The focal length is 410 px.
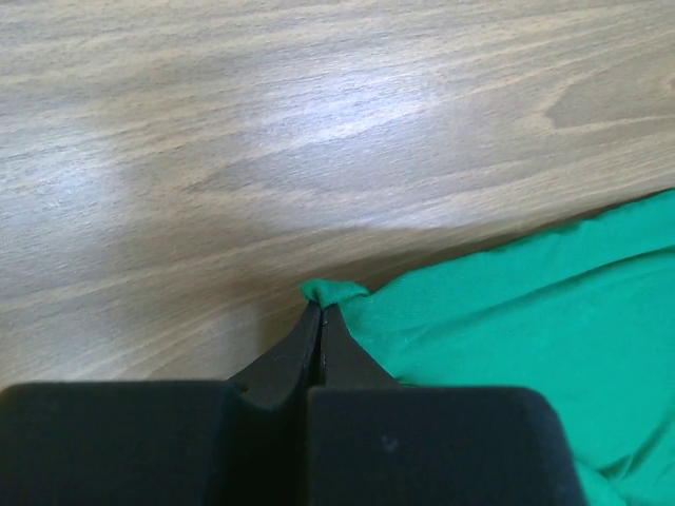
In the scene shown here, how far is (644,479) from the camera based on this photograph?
340 millimetres

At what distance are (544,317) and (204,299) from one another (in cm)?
20.0

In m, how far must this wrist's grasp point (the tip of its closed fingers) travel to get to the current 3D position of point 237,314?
0.05

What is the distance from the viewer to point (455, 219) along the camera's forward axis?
21.6cm

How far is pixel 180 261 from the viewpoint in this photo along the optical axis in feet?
0.54

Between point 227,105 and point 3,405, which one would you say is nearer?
point 3,405

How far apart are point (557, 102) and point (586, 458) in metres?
0.26

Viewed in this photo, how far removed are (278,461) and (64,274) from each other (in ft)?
0.44

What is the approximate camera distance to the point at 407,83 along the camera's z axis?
7.36 inches

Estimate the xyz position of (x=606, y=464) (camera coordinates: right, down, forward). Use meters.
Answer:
(0.207, 0.160, 0.318)

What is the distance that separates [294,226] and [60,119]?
0.09m

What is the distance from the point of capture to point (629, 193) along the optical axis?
268mm

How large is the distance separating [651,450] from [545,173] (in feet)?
0.88

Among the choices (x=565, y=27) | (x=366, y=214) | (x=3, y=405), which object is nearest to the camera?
(x=3, y=405)

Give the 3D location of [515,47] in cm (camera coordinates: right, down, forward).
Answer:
(8.8, -10.6, 20.6)

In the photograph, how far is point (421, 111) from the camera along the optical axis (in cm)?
19.3

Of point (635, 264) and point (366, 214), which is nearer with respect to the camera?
point (366, 214)

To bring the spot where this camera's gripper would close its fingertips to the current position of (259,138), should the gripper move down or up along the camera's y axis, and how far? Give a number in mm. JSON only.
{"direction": "up", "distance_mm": 65}

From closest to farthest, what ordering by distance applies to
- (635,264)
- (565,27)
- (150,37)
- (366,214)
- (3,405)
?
(3,405), (150,37), (366,214), (565,27), (635,264)

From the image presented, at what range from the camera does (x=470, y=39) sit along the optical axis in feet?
0.64

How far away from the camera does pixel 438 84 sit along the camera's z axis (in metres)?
0.19

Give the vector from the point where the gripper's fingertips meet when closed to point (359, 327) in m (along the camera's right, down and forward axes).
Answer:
(0.015, 0.017, 0.049)

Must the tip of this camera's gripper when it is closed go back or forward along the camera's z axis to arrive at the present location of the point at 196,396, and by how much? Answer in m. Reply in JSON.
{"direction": "back", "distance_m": 0.116}

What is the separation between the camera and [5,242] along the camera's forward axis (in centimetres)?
14.1

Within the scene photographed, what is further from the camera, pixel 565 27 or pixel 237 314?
pixel 565 27

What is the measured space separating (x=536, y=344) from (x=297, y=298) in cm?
16.0

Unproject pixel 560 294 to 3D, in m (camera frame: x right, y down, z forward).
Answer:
(0.134, 0.022, 0.250)
